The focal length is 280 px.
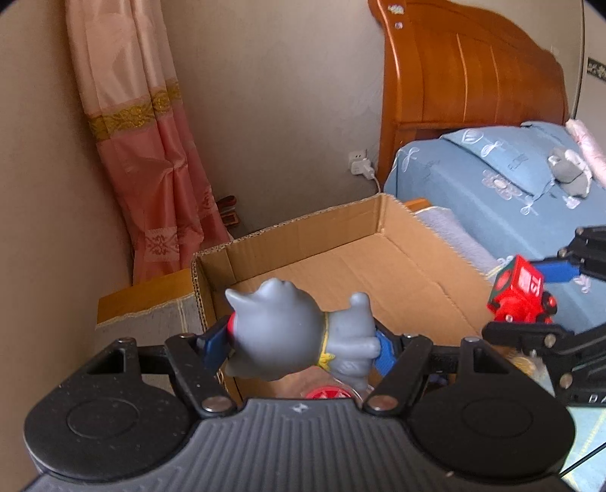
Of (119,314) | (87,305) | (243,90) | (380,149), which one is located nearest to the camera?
(119,314)

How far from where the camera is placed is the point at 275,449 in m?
0.044

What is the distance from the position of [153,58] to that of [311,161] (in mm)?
744

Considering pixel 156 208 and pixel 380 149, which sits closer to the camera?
pixel 156 208

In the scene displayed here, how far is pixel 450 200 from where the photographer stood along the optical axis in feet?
2.425

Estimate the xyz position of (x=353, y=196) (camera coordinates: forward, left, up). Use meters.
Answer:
(1.245, -0.242, 0.260)

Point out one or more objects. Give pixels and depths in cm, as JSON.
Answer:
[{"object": "wall socket", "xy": [360, 163], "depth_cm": 111.0}, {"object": "orange wooden headboard", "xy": [466, 72], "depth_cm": 80.6}, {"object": "blue flowered cover", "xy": [492, 197], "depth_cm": 65.9}, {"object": "open cardboard box", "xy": [341, 235], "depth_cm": 35.7}, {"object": "grey cat figurine", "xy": [292, 333], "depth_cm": 11.6}, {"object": "pink curtain", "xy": [152, 151], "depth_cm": 52.1}]

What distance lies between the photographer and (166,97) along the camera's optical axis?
0.465m

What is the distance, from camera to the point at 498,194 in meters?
0.666

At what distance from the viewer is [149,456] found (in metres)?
0.039

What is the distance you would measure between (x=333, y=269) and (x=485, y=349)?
264 millimetres

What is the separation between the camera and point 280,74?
2.622 ft

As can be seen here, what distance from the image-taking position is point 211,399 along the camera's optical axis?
0.060 meters

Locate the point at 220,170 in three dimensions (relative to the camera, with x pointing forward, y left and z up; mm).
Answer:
(945, 284, 300)

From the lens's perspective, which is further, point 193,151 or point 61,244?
point 193,151

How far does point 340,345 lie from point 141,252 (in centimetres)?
66.1

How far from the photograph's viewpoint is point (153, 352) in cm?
8.8

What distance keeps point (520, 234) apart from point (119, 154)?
37.67 inches
